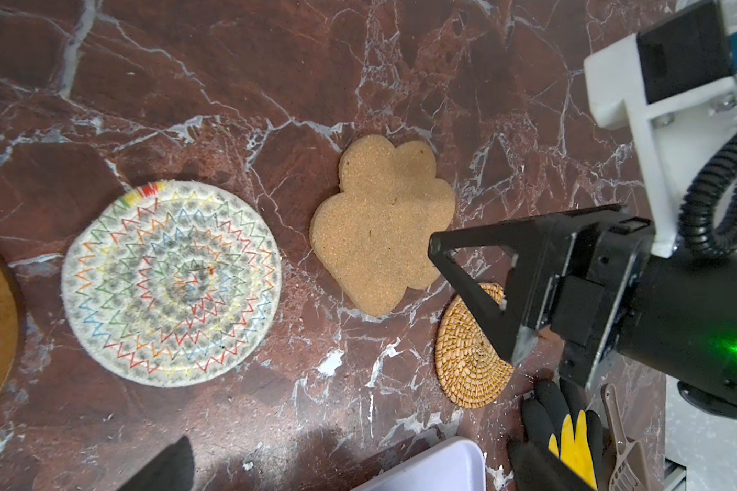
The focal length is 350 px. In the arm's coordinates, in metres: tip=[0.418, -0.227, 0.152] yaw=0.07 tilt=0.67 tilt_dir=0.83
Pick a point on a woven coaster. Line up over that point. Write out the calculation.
Woven coaster: pixel (172, 282)
Going straight down, the gripper lands at: (238, 350)
Offset right in the image ≈ -0.034 m
Offset up in the image ≈ 0.039 m
Image right, in the arm's axes = (cos(yaw), sin(yaw)) = (cos(0.07), sin(0.07)) = (0.998, 0.070)
Image up, in the arm's axes = (-sin(yaw), cos(yaw)) = (-0.070, 0.998)
Move = offset right * image right + offset up * image up = -0.034 * (0.998, 0.070) + 0.039 * (-0.070, 0.998) = (-0.037, 0.037) m
Target = tip + move = (0.418, -0.227) + (-0.037, 0.037) = (0.381, -0.190) m
Distance to move = sqrt((-0.037)^2 + 0.037^2) = 0.052 m
Already lined up (within 0.02 m)? 0.052 >= 0.02, so no
